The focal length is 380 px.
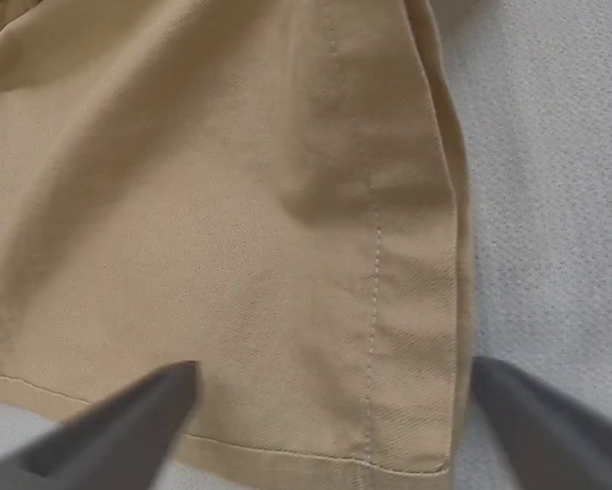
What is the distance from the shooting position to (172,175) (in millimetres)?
118

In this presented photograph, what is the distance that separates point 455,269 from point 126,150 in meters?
0.109

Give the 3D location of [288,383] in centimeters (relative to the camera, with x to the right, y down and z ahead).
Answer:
(-0.5, 3.7, 10.0)

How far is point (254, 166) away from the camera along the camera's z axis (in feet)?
0.350

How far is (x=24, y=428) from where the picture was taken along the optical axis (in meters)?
0.144

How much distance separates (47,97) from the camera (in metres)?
0.149

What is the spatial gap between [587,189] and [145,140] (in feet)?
0.427

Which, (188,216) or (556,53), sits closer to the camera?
(556,53)

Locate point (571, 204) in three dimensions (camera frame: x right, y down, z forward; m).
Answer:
(0.061, -0.007, 0.076)

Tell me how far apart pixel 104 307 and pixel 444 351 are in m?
0.109

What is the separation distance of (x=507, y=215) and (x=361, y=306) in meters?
0.041

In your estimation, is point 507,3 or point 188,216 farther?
point 188,216

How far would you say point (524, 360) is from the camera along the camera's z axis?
7.8 centimetres

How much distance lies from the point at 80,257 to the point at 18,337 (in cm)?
5.6

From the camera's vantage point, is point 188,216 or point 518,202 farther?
point 188,216

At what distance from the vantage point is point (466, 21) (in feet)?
0.281

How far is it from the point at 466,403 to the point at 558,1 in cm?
10.7

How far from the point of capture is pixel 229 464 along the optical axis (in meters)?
0.105

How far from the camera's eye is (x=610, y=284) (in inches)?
2.80

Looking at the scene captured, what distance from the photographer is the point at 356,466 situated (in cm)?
9.1

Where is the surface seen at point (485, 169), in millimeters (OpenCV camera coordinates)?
(43, -17, 84)
